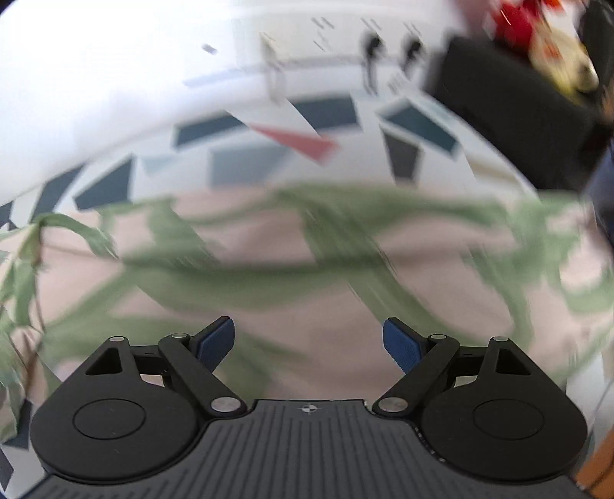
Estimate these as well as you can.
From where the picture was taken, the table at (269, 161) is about 30.9 centimeters away.
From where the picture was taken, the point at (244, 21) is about 29.9 centimeters away.
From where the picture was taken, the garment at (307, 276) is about 21.7 centimeters away.
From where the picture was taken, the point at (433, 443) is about 4.7 centimeters away.
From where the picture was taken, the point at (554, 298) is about 19.9 centimeters away.
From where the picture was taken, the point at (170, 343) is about 9.0 centimeters away.
